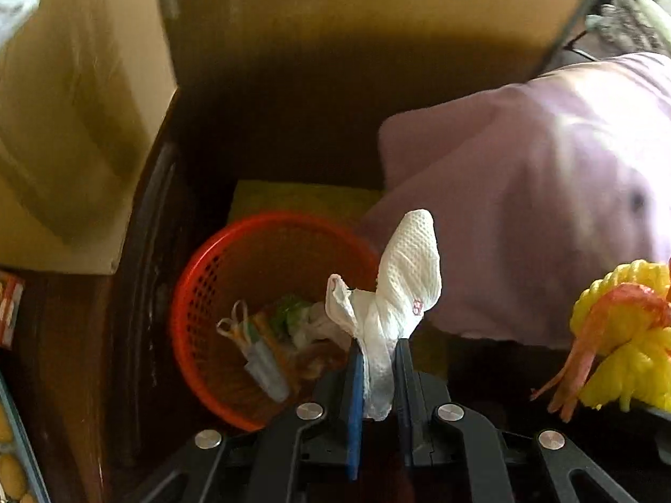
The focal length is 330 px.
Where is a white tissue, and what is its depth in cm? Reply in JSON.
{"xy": [380, 318], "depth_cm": 11.9}
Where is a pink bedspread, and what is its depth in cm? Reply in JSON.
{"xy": [573, 173], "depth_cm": 17.7}
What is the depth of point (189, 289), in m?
0.28
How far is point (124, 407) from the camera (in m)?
0.20
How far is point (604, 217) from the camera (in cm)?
17.2
